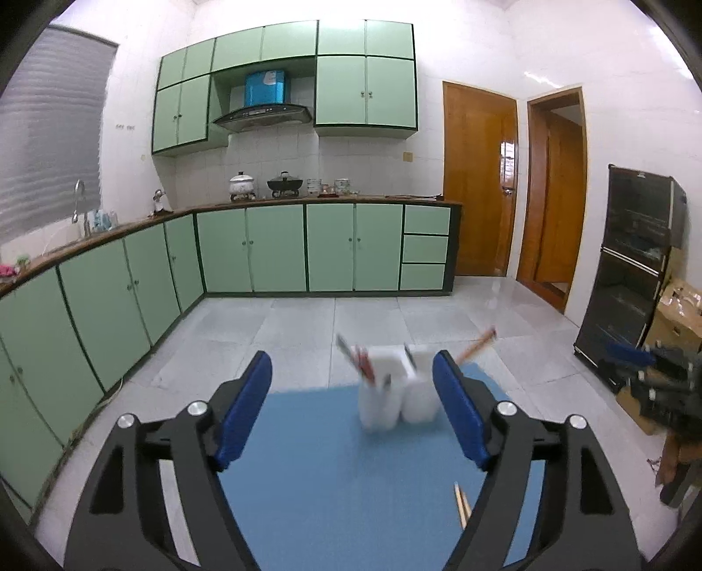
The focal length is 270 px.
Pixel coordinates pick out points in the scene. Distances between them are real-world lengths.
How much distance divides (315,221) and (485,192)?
1.764m

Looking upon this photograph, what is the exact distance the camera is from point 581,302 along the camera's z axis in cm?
162.5

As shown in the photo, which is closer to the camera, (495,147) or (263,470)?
(263,470)

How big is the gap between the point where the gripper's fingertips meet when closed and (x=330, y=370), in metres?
1.282

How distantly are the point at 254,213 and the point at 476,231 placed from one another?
7.025ft

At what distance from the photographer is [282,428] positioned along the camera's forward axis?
0.416m

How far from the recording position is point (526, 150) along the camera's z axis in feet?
7.024

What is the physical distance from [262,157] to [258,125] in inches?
12.72

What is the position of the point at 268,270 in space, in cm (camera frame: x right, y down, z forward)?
(-68.1, -14.1, 209.4)

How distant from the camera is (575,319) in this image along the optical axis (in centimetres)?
169.6

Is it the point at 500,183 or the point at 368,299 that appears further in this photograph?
the point at 500,183

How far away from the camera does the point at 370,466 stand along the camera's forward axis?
35.1 cm

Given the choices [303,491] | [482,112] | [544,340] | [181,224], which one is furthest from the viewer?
[482,112]

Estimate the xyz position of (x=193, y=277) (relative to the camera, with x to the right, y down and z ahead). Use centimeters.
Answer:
(-130.0, -8.6, 192.0)

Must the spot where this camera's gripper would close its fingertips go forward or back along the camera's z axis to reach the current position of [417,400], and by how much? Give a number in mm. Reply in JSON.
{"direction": "forward", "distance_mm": 275}

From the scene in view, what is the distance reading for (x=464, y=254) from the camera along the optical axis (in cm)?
264.8

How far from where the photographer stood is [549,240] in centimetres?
243.0

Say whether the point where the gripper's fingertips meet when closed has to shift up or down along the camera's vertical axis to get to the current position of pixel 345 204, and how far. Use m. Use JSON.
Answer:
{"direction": "up", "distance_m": 0.653}

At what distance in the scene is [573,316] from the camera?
5.676ft

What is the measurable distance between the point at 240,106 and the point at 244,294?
1.821 m

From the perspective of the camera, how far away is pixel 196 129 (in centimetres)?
170.0

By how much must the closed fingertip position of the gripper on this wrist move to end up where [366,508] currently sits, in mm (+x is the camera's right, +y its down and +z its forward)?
(19, 268, 148)

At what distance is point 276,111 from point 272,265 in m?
1.246

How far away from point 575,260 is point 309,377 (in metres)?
2.276

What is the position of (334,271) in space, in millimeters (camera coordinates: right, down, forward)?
(-145, -131, 2115)

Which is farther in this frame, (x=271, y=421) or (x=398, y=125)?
(x=398, y=125)

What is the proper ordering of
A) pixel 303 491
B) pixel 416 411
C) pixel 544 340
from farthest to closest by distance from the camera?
pixel 544 340 > pixel 416 411 > pixel 303 491
